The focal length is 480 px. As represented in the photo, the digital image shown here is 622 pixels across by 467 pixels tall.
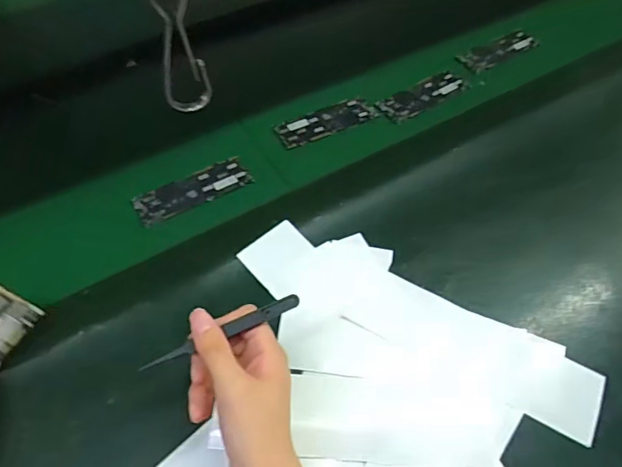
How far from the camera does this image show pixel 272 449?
0.286 m

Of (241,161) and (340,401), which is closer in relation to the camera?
(340,401)

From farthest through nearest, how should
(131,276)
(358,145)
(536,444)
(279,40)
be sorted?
1. (279,40)
2. (358,145)
3. (131,276)
4. (536,444)

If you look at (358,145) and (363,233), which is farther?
(358,145)

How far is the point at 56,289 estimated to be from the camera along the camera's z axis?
17.45 inches

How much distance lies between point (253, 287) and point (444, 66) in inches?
15.79

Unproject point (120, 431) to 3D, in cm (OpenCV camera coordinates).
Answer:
(-15.1, 15.7, 37.8)

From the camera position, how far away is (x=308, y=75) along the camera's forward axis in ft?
3.026

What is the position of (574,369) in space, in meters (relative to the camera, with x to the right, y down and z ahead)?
(0.220, 0.113, 0.397)

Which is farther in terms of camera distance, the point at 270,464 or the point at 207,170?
the point at 207,170

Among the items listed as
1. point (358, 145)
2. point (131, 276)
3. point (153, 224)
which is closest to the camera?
point (131, 276)

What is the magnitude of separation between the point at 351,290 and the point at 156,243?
0.643ft

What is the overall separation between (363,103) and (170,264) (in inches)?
11.97

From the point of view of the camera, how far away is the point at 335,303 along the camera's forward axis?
430 millimetres

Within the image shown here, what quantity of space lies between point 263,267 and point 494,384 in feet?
0.738

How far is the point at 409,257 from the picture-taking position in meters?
0.462

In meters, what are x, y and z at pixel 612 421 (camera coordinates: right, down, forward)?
(0.243, 0.152, 0.383)

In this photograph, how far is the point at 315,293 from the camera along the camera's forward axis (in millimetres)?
436

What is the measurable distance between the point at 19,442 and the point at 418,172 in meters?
0.442

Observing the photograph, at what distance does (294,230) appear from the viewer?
47.0 centimetres

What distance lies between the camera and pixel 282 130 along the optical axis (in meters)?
0.555

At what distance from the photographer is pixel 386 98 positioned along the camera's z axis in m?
0.589

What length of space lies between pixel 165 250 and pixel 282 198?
128 millimetres
